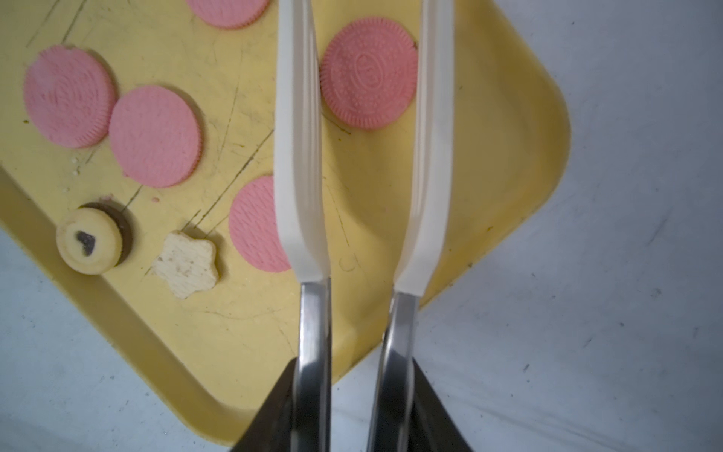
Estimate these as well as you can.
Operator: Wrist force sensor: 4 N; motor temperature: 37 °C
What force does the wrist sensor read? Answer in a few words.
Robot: 4 N
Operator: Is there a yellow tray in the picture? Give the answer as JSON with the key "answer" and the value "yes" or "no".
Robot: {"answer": "yes"}
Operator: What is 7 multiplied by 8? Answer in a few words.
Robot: 56
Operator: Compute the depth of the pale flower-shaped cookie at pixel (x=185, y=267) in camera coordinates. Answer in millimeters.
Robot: 122
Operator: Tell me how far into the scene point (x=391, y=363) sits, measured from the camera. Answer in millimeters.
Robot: 67
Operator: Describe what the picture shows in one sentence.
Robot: A gripper with two white-tipped fingers is held over a yellow tray with several pink round pieces, a pale flower-shaped piece and a small round piece with a dark centre, on a whitish surface.
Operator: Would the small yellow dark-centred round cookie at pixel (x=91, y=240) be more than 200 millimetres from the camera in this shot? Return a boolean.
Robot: False
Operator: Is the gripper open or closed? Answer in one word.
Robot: Open
